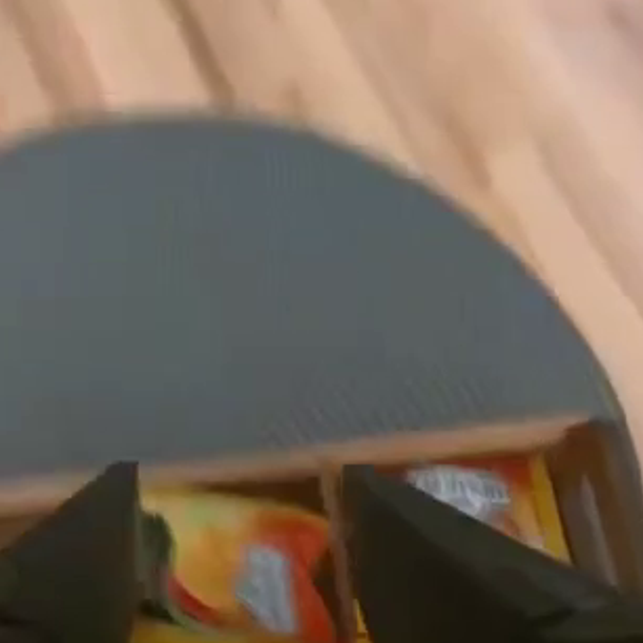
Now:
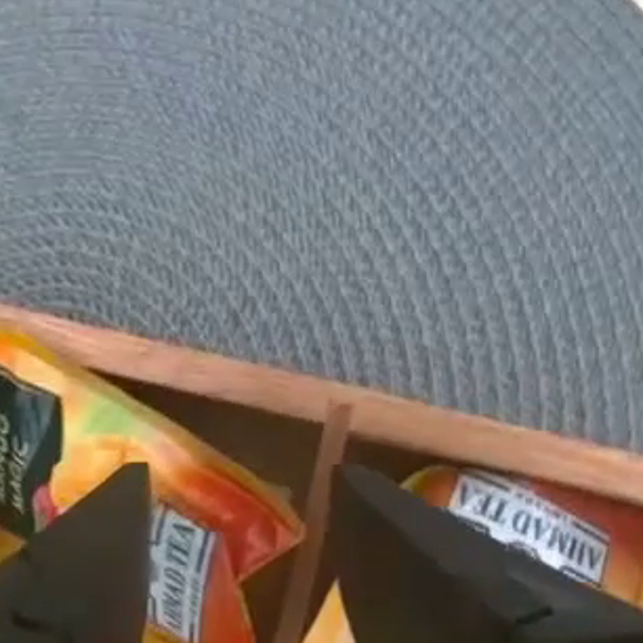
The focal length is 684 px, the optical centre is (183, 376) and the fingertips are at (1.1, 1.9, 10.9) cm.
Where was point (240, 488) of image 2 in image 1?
[295, 524]
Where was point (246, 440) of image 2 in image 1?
[286, 493]
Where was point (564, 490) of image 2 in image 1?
[467, 459]
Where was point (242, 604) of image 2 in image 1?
[318, 597]
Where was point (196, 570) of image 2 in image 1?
[284, 580]
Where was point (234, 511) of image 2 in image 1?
[295, 540]
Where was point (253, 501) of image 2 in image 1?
[299, 528]
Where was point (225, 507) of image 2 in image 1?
[288, 538]
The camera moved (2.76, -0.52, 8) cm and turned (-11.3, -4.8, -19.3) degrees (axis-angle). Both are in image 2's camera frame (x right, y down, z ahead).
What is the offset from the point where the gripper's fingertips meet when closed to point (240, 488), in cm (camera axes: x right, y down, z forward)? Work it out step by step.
Same point in image 1: (295, 524)
Lens distortion: small
Without the rotation = (295, 524) rotated by (11.3, 4.8, 19.3) degrees = (317, 428)
Disparity in x = 317 − 240 = 77 px
Pixels from centre = 317 − 183 = 134 px
Depth = (focal length × move right − pixels from centre × move ahead) ÷ disparity = (684 × 2.76 − 134 × 8) ÷ 77 = (1887.84 − 1072) ÷ 77 = 815.84 ÷ 77 = 10.6 cm
Right of the camera = (x − centre x) × depth ÷ focal length = (240 − 183) × 10.6 ÷ 684 = 0.9 cm
Down from the camera = (y − centre y) × depth ÷ focal length = (488 − 376) × 10.6 ÷ 684 = 1.7 cm
Offset = (right, down, depth) − fingertips = (0.9, 1.7, 10.6) − (1.1, 1.9, 10.9) = (-0.2, -0.2, -0.3) cm
Would closing now pinch that exact spot? yes
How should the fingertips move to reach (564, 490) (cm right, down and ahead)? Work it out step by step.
Same point in image 1: (467, 459)
Lens distortion: small
Without the rotation = (467, 459) rotated by (11.3, 4.8, 19.3) degrees = (508, 427)
Disparity in y = 427 − 490 = -63 px
Pixels from centre = 427 − 376 = 51 px
Depth = (focal length × move down − pixels from centre × move ahead) ÷ disparity = (684 × (-0.52) − 51 × 8) ÷ (-63) = (-355.68 − 408) ÷ (-63) = -763.68 ÷ (-63) = 12.1 cm
Right of the camera = (x − centre x) × depth ÷ focal length = (564 − 183) × 12.1 ÷ 684 = 6.7 cm
Down from the camera = (y − centre y) × depth ÷ focal length = (490 − 376) × 12.1 ÷ 684 = 2.0 cm
Offset = (right, down, depth) − fingertips = (6.7, 2.0, 12.1) − (1.1, 1.9, 10.9) = (5.6, 0.1, 1.2) cm
Would closing now pinch that exact spot? no
